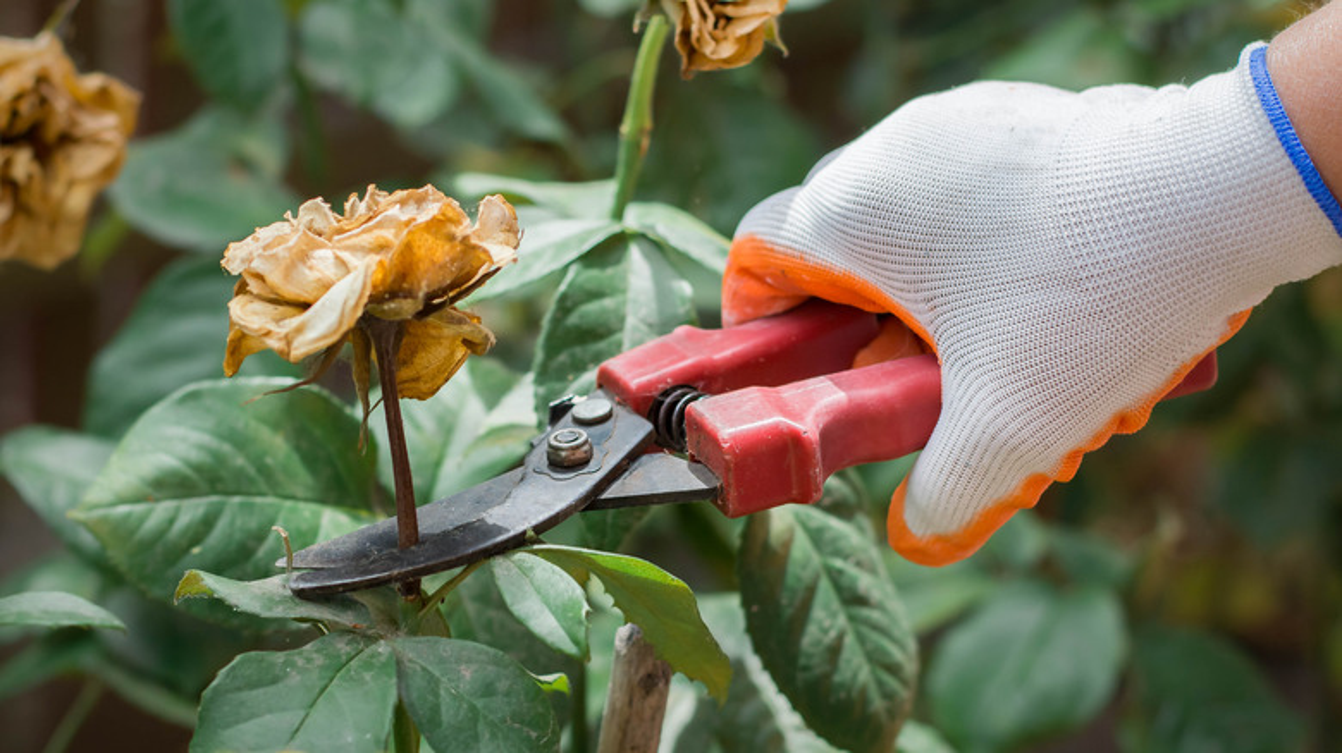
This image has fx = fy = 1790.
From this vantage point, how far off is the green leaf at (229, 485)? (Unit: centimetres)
Its depth is about 42.1 centimetres.

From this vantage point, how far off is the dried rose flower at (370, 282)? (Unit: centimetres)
Its depth is about 32.8 centimetres.

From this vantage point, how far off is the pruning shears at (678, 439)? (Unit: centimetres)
Its depth is about 39.4 centimetres.

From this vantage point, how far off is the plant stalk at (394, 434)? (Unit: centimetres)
Its depth is about 36.0 centimetres.

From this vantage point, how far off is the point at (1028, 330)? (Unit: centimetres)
Its depth is about 39.9 centimetres.

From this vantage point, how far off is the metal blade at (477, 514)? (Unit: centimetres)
Its depth is about 37.1 centimetres.

